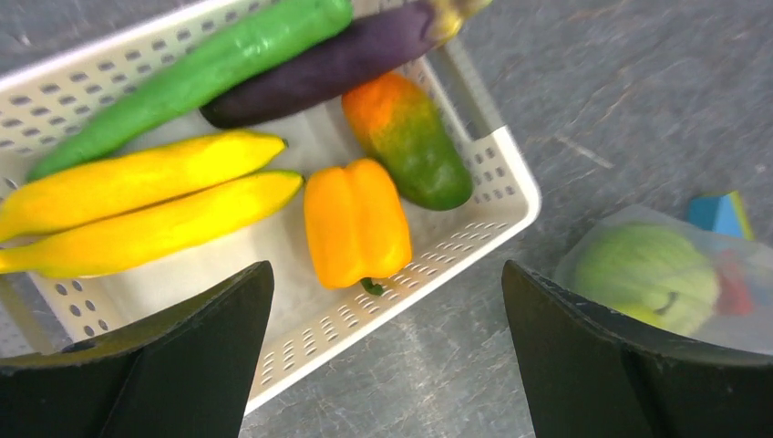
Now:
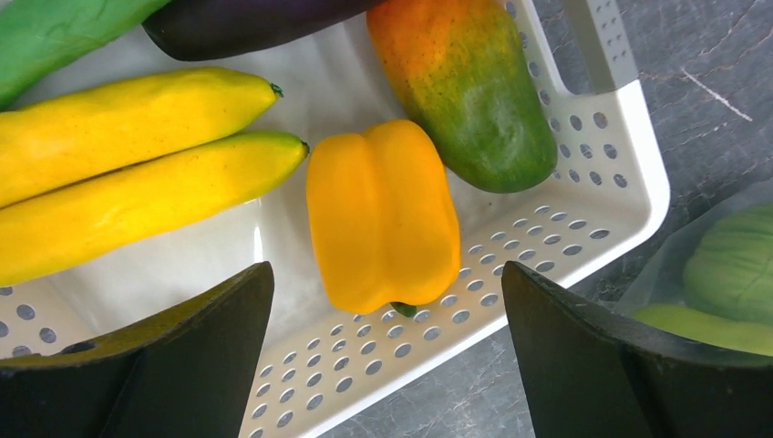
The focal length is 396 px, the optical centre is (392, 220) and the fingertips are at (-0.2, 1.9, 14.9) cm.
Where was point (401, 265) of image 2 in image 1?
[369, 247]
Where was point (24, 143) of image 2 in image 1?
[119, 177]
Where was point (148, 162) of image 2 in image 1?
[197, 192]
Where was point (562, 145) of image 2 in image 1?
[475, 177]
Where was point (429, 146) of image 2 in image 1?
[385, 173]
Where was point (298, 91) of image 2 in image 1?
[296, 149]
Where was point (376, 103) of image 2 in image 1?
[349, 157]
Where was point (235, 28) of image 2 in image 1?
[262, 105]
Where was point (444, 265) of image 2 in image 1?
[398, 246]
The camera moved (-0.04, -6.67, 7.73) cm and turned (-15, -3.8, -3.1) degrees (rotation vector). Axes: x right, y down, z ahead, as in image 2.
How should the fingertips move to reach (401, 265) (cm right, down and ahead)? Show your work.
Same point in image 1: (369, 247)
Lens distortion: small
With the camera's turn undone = (369, 247) rotated by (15, 3.8, 3.1) degrees = (397, 142)
Parallax in y = 142 - 265 = -123 px
Pixels from centre = 142 - 220 = -78 px
Depth = (focal length × move down - pixels from centre × move ahead) / parallax = (396 × (-6.67) - (-78) × 7.73) / (-123) = (-2641.32 - (-602.94)) / (-123) = -2038.38 / (-123) = 16.6 cm
Right of the camera = (x - centre x) × depth / focal length = (401 - 392) × 16.6 / 396 = 0.4 cm
Down from the camera = (y - centre y) × depth / focal length = (265 - 220) × 16.6 / 396 = 1.9 cm
Offset = (right, down, depth) - fingertips = (0.4, 1.9, 16.6) - (-0.2, 1.9, 14.9) = (0.6, 0.0, 1.7) cm
If I closed now, would that point be between the fingertips? maybe
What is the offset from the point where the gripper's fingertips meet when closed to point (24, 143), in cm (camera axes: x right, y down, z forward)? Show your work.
Same point in image 1: (119, 177)
Lens distortion: small
With the camera's turn undone = (119, 177) rotated by (15, 3.8, 3.1) degrees = (145, 56)
Parallax in x = 145 - 24 = 121 px
Pixels from centre = 145 - 392 = -247 px
Depth = (focal length × move right - pixels from centre × move ahead) / parallax = (396 × (-0.04) - (-247) × 7.73) / 121 = (-15.84 - (-1909.31)) / 121 = 1893.47 / 121 = 15.6 cm
Right of the camera ≈ -14.7 cm
Down from the camera ≈ -3.0 cm
Offset = (right, down, depth) - fingertips = (-14.7, -3.0, 15.6) - (-0.2, 1.9, 14.9) = (-14.5, -4.9, 0.7) cm
If I closed now, would that point be between the fingertips? no
